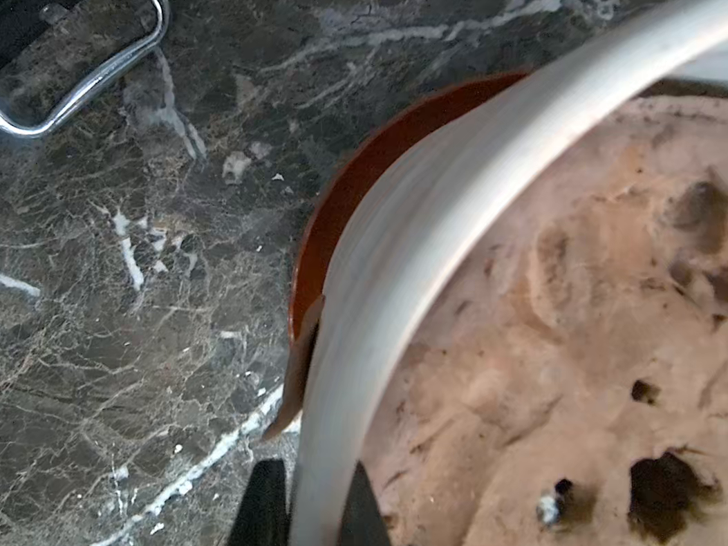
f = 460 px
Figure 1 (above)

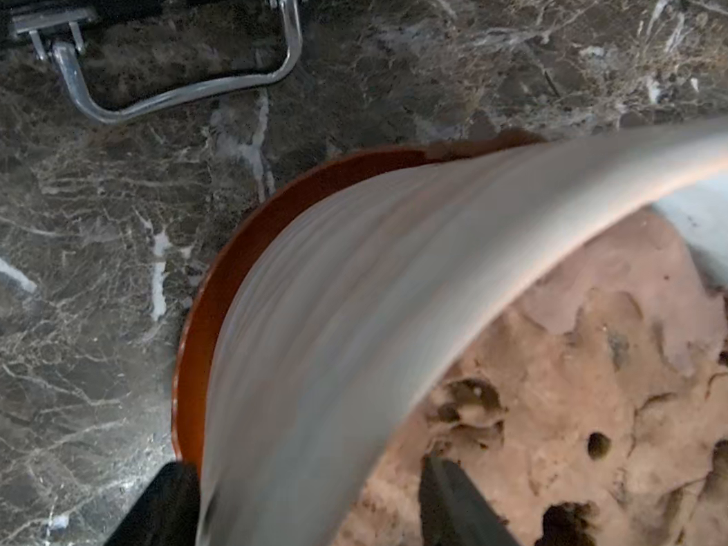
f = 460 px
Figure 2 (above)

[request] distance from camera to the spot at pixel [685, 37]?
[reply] Approximately 29.1cm.
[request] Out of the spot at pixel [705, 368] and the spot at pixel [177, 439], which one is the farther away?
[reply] The spot at pixel [177, 439].
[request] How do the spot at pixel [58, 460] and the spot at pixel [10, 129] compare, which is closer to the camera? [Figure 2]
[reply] The spot at pixel [10, 129].
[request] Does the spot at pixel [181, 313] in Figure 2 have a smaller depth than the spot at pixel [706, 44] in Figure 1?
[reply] No.
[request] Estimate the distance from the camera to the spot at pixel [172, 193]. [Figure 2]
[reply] Approximately 20.9cm.
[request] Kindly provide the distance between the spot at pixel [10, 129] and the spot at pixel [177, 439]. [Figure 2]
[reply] Approximately 14.9cm.
